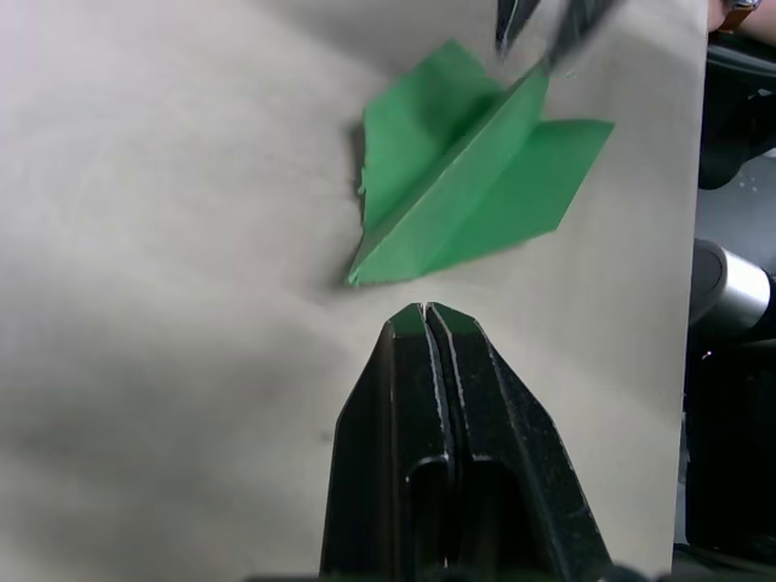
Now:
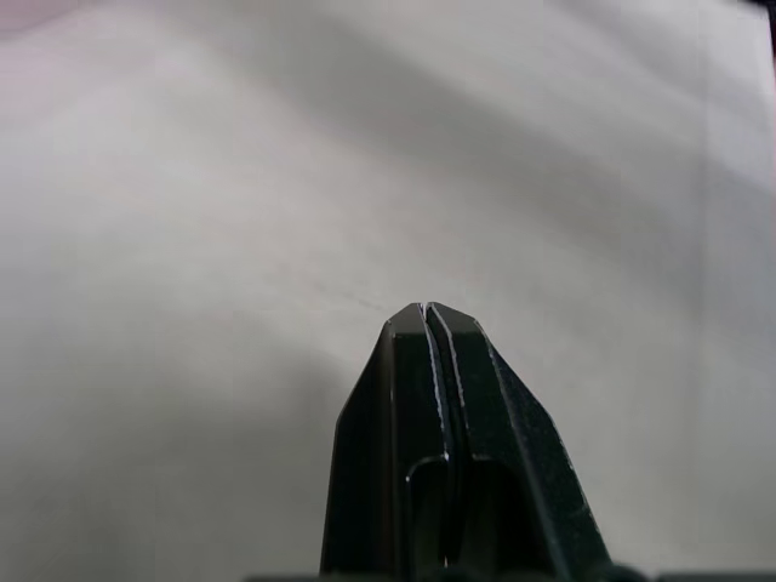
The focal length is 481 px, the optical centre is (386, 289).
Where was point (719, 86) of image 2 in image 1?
out of view
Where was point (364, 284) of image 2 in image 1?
[262, 153]
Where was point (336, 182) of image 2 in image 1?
[233, 63]
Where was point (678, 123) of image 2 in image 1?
out of view
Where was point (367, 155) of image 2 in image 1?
[265, 35]
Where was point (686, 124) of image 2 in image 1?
out of view
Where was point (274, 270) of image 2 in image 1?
[174, 146]
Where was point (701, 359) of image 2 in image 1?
[586, 204]
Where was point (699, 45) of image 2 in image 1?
out of view
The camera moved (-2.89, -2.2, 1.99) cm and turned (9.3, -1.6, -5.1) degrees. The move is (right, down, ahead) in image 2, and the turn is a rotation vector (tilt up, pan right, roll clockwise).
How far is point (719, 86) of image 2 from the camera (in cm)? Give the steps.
Same point in image 1: out of view, so can't triangulate
Depth by eye: about 33.2 cm
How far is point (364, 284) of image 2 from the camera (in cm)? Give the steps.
Same point in image 1: (262, 153)
Lens distortion: small
Corrected for the turn = (262, 153) rotated by (-9.3, 1.6, 5.1) degrees = (289, 225)
Parallax in x = 289 - 364 = -75 px
Pixels from centre = 289 - 386 = -97 px
Depth = (focal length * move right - pixels from centre * move ahead) / parallax = (481 * (-2.89) - (-97) * 1.99) / (-75) = (-1390.09 - (-193.03)) / (-75) = -1197.06 / (-75) = 16.0 cm
